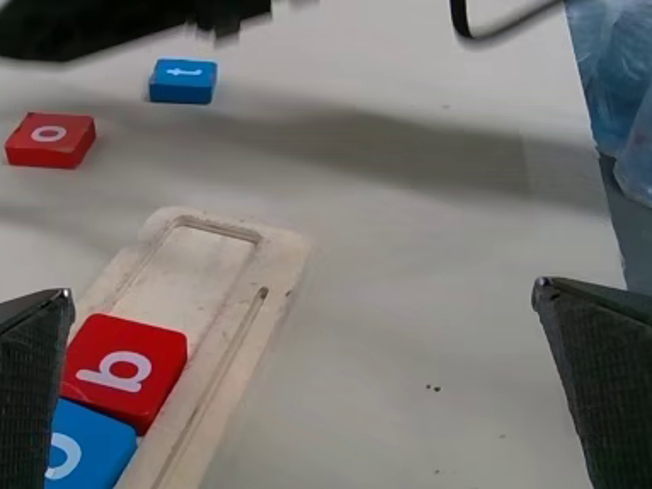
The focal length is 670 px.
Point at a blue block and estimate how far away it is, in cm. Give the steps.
Position in the image: (183, 77)
Edge pixels: (148, 79), (215, 83)
Apparent size = sqrt((215 - 148)^2 + (83 - 79)^2) = 67 px
Physical size: about 3.3 cm
Distance from the camera = focal length * physical size / apparent size = 670 * 3.3 / 67 = 33.0 cm
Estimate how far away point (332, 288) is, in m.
0.225
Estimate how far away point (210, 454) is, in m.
0.170
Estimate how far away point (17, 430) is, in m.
0.080
